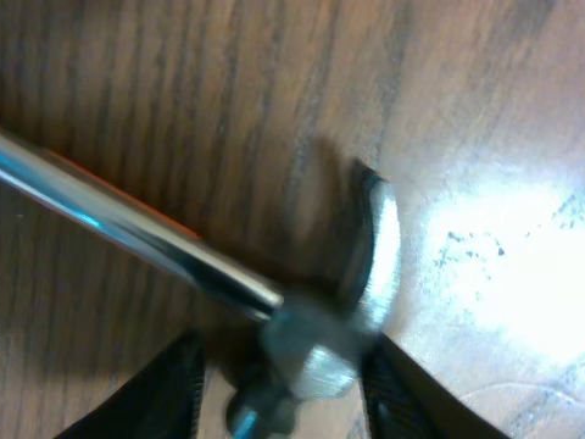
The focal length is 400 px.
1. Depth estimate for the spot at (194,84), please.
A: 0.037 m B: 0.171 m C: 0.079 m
C
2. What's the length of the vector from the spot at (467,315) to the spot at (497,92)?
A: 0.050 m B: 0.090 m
A
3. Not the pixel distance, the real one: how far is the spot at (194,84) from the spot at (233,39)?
0.012 m
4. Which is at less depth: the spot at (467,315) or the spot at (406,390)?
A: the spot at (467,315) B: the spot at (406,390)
B
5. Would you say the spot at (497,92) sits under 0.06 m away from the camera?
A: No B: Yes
A
